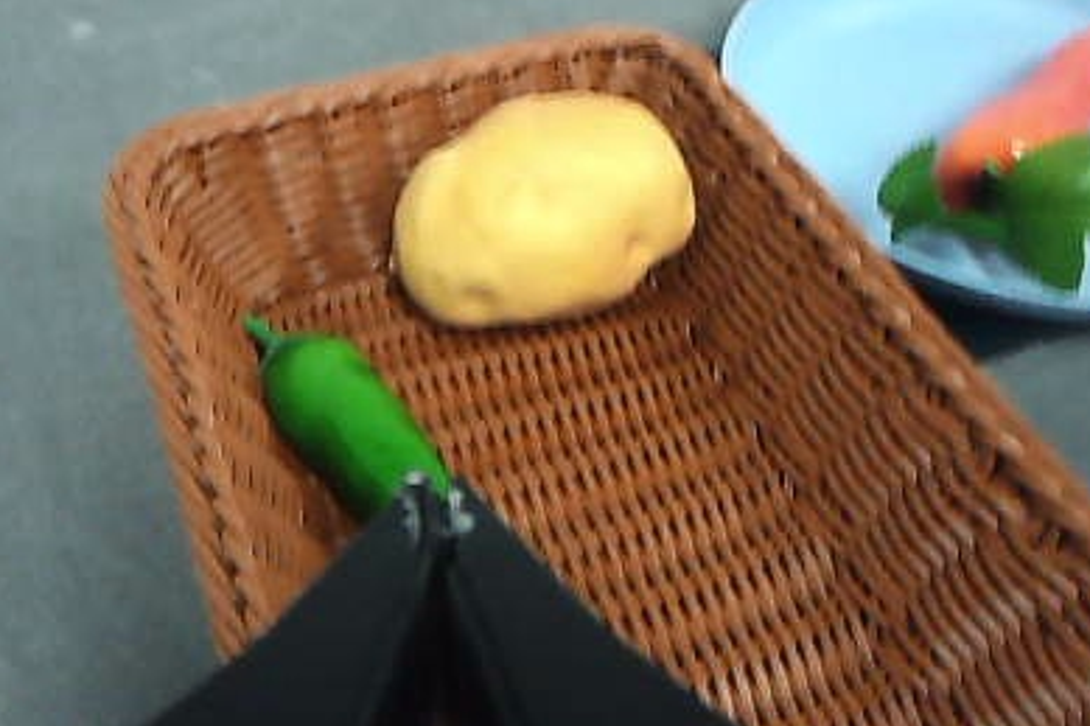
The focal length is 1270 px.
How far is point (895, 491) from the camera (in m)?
0.326
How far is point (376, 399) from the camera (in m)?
0.334
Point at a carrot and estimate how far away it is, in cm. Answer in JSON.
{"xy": [1032, 116], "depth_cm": 44.9}
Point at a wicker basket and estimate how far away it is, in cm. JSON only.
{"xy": [867, 519], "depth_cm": 33.2}
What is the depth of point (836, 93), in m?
0.490
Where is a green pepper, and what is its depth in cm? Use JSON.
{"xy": [343, 410], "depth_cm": 33.3}
